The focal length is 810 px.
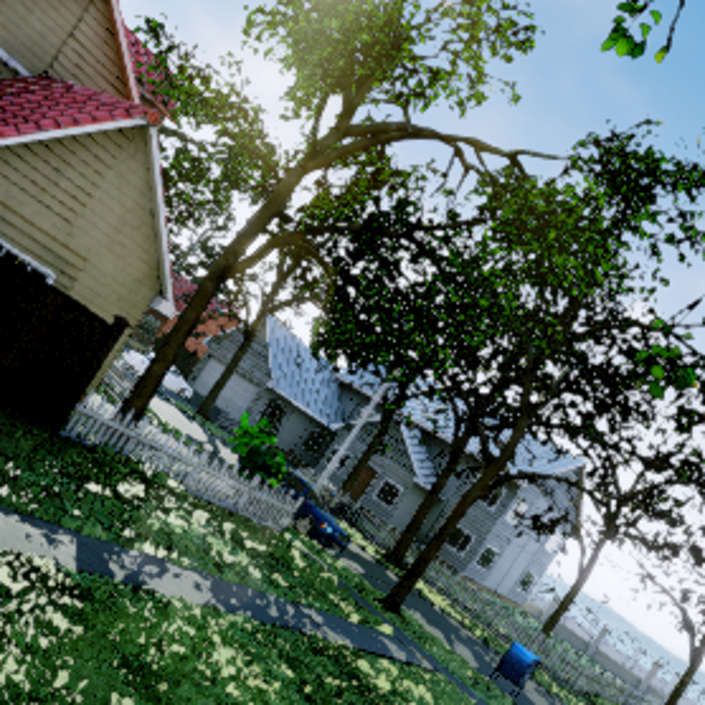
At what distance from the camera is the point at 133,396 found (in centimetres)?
1713

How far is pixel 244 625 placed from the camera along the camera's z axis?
11380 millimetres

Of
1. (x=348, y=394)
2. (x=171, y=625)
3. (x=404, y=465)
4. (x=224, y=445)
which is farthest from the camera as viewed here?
(x=348, y=394)

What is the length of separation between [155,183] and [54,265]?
116 inches

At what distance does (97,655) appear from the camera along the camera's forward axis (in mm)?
7481

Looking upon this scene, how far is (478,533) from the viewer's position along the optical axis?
4500 cm

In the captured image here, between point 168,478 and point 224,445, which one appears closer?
point 168,478

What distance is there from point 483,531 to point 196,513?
103 ft

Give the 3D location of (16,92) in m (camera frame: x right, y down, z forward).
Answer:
(-8.01, -6.09, 18.62)

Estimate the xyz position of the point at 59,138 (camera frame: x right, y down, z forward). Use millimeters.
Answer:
(-6184, -4428, 16518)

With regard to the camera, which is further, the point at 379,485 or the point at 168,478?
the point at 379,485

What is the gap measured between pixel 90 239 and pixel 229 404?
2951 centimetres

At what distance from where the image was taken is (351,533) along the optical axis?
34142mm

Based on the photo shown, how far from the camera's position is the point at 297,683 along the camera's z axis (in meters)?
10.6

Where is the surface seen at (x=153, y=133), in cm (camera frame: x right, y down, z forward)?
(-449, -479, 1775)

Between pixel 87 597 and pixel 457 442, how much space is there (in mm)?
25518

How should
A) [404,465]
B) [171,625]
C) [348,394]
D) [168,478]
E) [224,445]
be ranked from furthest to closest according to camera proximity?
[348,394]
[404,465]
[224,445]
[168,478]
[171,625]

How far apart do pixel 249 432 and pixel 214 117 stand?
7.48m

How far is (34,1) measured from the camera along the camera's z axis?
19.9 metres

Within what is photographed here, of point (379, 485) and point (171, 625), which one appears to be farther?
point (379, 485)

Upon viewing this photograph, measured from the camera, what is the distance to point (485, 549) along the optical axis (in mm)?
45266

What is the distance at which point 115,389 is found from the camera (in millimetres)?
28359

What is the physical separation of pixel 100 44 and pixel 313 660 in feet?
56.6
